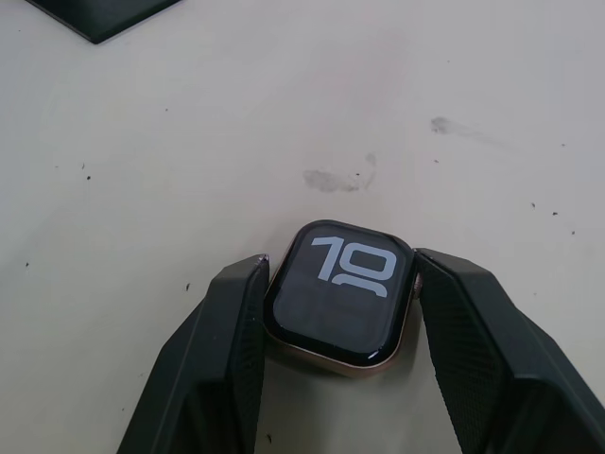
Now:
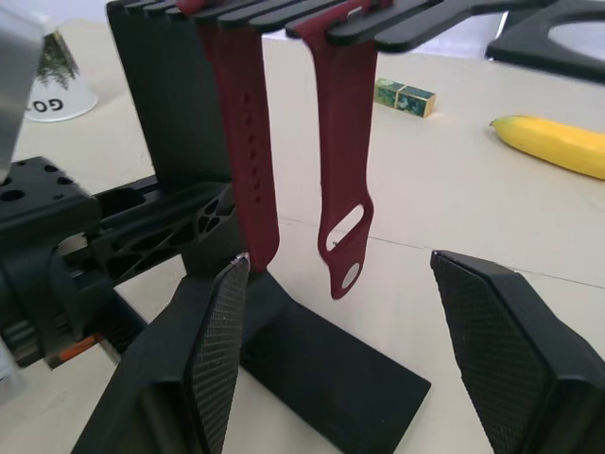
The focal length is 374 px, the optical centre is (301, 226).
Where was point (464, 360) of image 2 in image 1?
on the gripper
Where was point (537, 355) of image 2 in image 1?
on the gripper
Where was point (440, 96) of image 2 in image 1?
out of view
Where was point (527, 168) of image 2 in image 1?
out of view
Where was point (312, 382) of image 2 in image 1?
out of view
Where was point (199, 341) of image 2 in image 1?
on the gripper
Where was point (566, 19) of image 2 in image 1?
out of view
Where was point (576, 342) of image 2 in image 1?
on the gripper
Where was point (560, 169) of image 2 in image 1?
out of view
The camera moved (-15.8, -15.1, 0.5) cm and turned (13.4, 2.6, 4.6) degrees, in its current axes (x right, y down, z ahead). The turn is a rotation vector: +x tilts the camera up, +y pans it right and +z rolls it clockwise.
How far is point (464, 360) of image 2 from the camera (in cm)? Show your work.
Same point in image 1: it moves with the camera, so can't triangulate
Estimated depth ≈ 8.4 cm
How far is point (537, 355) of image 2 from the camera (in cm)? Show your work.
Same point in image 1: it moves with the camera, so can't triangulate
Estimated depth ≈ 5.9 cm
